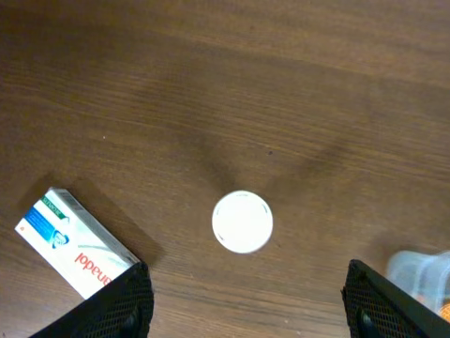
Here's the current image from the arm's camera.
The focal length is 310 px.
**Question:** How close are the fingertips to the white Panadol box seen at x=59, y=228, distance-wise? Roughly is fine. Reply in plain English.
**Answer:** About 0.27m from the white Panadol box.

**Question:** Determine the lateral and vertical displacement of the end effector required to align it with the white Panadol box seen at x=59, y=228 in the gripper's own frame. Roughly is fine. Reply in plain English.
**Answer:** The gripper should go 0.18m left and 0.10m down.

